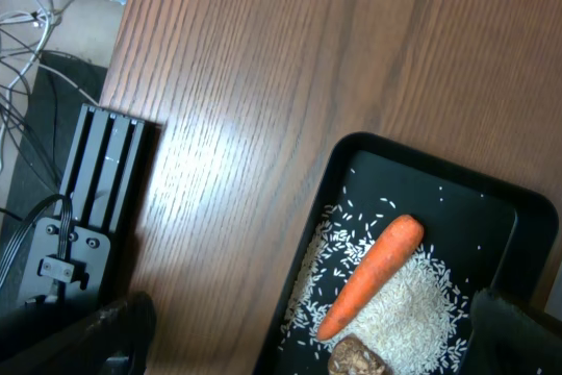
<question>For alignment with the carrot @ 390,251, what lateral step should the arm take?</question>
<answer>Maybe 2.5in right.</answer>
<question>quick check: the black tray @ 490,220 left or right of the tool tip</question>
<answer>It's right for the black tray @ 490,220.</answer>
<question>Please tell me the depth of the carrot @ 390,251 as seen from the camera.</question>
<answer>The depth is 10.9in.</answer>
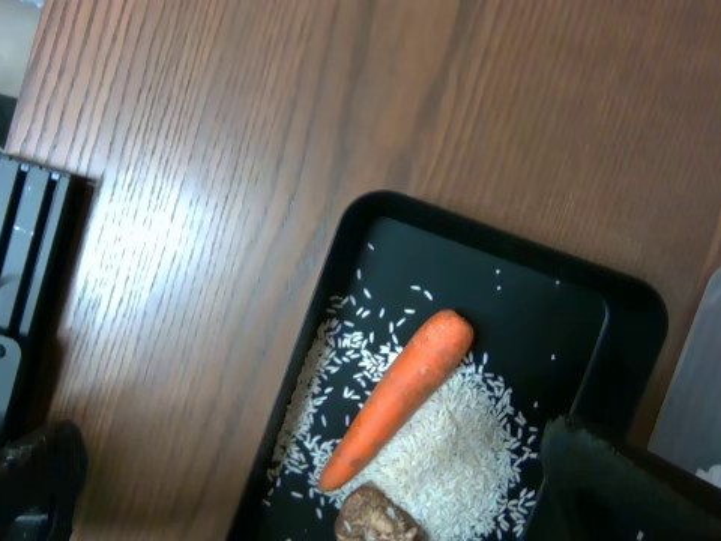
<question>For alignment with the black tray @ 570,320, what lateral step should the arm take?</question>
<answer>Maybe 6.2in right.</answer>
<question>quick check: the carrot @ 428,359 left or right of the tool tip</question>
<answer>It's right for the carrot @ 428,359.</answer>
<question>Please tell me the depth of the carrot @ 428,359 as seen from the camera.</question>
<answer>The depth is 10.9in.</answer>
